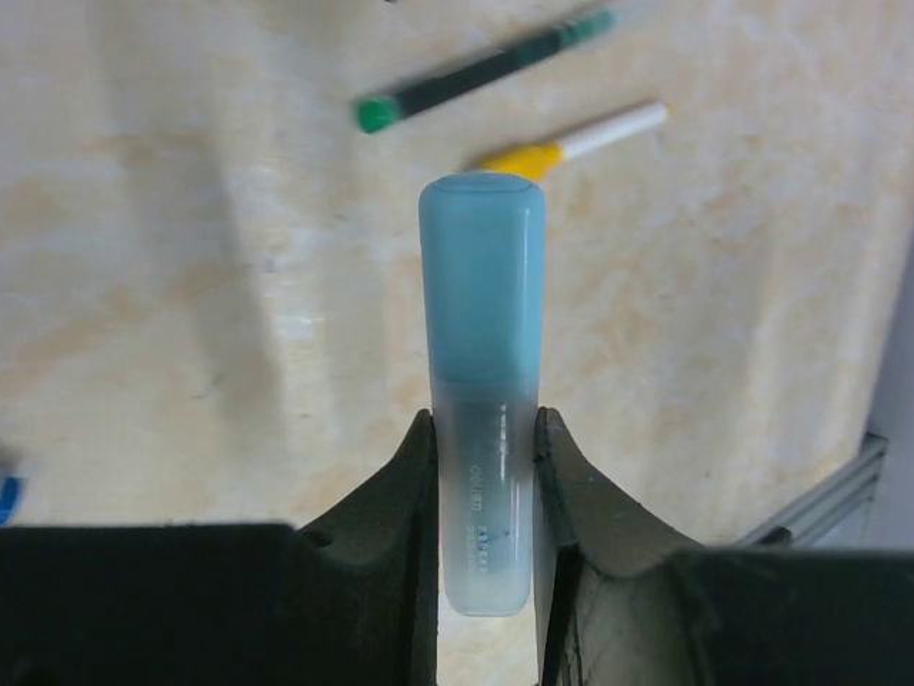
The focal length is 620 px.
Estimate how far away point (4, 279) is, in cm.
15.2
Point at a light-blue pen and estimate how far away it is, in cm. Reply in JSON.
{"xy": [480, 206], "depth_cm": 11.1}
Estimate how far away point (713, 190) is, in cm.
33.2
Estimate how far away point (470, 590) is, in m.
0.16
